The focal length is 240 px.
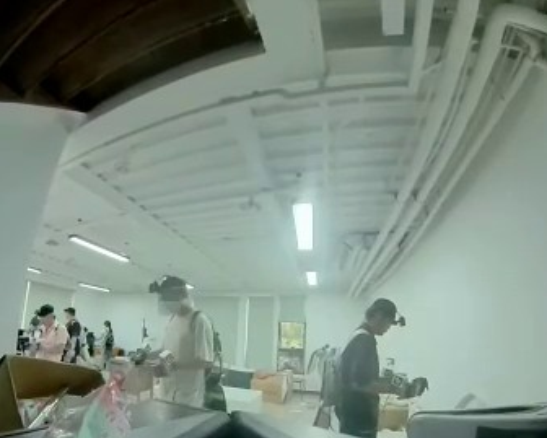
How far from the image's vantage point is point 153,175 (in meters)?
2.422

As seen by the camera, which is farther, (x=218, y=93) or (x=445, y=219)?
(x=445, y=219)

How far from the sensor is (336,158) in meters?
2.364

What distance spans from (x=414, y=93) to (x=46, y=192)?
7.541 feet

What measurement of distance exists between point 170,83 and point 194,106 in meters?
0.211

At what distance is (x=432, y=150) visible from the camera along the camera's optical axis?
5.908ft

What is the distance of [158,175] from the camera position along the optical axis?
242.6 cm

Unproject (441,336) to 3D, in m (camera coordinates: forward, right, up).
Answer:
(2.139, 1.774, -1.062)

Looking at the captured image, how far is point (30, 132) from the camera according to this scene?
1.143 meters

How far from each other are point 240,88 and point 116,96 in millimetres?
839

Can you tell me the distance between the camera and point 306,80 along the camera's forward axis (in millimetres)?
1403

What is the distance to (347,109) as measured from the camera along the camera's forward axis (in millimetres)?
1871

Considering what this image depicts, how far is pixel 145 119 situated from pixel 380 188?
2.351m

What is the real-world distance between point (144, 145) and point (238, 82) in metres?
1.134

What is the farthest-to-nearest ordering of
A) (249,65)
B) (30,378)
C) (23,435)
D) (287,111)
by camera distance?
(287,111), (249,65), (30,378), (23,435)

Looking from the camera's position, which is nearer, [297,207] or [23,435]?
[23,435]

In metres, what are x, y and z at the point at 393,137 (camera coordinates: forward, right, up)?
(2.091, 0.999, 0.712)

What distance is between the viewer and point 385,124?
196.9cm

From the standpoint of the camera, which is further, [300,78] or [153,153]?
[153,153]

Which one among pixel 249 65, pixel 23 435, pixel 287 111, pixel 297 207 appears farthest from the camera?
pixel 297 207

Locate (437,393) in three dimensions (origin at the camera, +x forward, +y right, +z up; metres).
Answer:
(1.902, 1.753, -1.594)

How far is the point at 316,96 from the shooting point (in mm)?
1430

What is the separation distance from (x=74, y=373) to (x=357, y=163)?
106.39 inches
